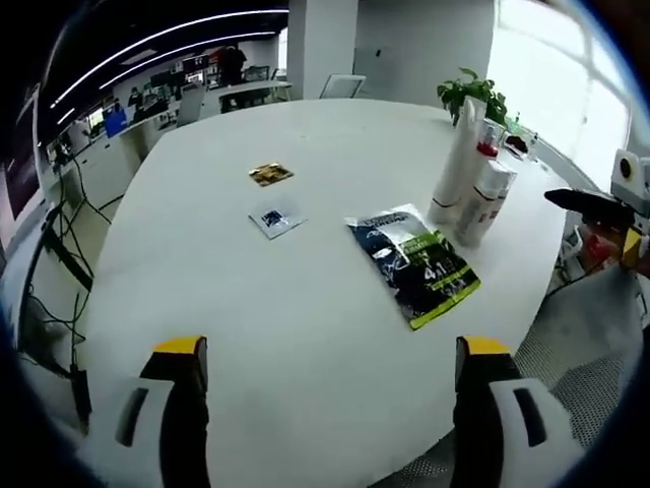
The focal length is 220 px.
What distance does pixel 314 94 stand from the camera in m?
2.353

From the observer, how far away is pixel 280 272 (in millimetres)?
223

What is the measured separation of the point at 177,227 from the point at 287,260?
0.191 meters

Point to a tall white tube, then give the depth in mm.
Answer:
(454,163), 221 mm

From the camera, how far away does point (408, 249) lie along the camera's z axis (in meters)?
0.246

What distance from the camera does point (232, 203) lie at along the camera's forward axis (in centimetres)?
30.2

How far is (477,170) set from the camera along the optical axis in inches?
8.94

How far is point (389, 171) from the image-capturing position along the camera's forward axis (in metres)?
0.389

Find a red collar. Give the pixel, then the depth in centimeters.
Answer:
(488, 151), 21.1 centimeters

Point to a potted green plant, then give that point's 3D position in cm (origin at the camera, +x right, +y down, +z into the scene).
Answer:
(471, 92), at (62.6, -66.6, 61.0)

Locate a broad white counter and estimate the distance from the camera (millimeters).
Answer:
(254, 295), 202 millimeters

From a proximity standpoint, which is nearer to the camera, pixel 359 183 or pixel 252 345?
pixel 252 345

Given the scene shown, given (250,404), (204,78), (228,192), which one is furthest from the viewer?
(204,78)

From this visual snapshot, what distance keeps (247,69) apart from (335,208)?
3.920 m

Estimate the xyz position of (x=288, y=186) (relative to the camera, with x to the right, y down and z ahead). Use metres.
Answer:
(-0.067, -0.092, 0.337)

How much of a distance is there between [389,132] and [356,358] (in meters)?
0.621

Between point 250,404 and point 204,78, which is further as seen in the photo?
point 204,78

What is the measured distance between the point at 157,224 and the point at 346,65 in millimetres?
3146

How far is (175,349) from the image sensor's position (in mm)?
72

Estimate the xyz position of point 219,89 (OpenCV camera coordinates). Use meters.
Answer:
(-1.420, -1.973, 1.969)

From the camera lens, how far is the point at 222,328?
0.174 meters
